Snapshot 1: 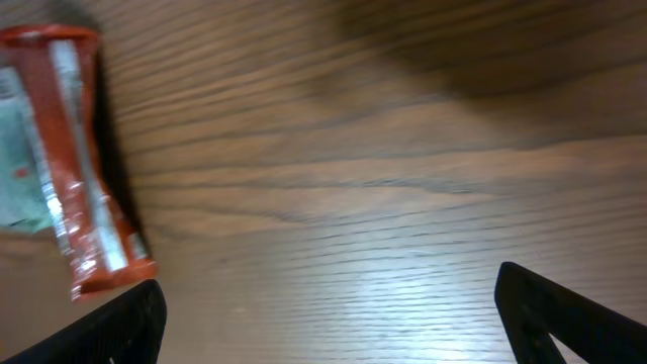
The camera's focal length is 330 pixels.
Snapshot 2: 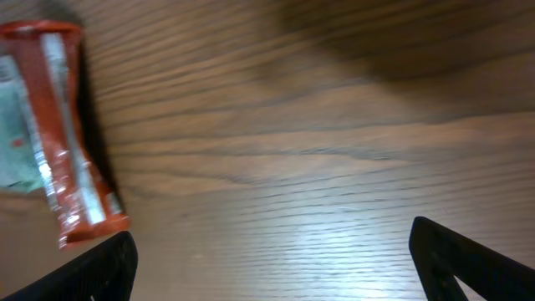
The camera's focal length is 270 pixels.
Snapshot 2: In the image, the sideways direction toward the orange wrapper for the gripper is left.
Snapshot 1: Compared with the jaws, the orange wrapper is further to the left in the image.
